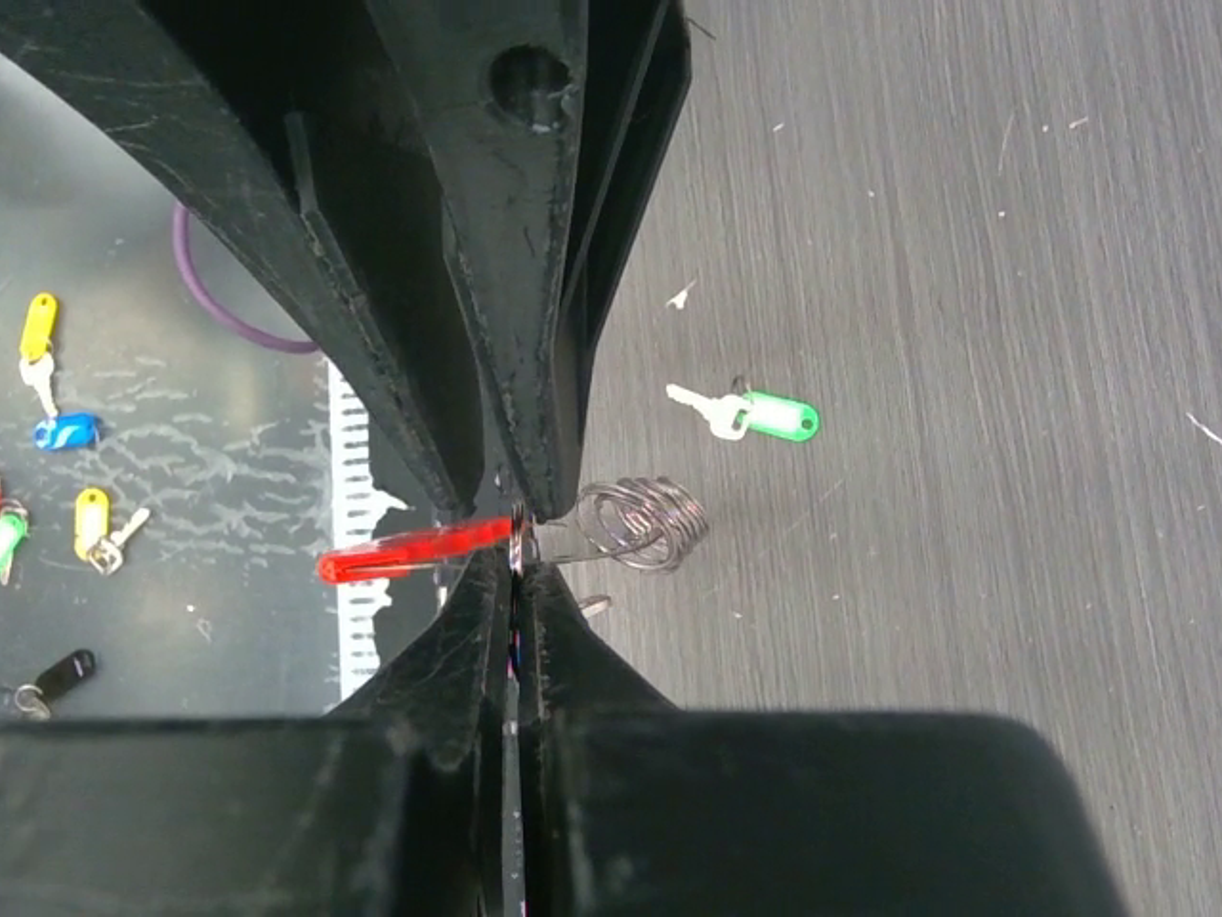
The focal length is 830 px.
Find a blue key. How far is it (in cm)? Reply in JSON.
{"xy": [69, 430], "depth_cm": 55.9}
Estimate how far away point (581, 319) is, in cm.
12.5
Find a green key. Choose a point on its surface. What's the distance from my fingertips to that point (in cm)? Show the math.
Where the fingertips would meet: at (517, 569), depth ≈ 14.9 cm
Green key: at (783, 419), depth ≈ 48.0 cm
Forward = object depth − fingertip depth = 48.0 − 14.9 = 33.1 cm
Right of the fingertips ≈ 14.8 cm
Down from the fingertips ≈ -4.7 cm
Distance = √(forward² + right² + down²) = √(33.1² + 14.8² + (-4.7)²) = 36.6 cm
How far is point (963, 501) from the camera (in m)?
0.46
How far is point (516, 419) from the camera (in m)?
0.12
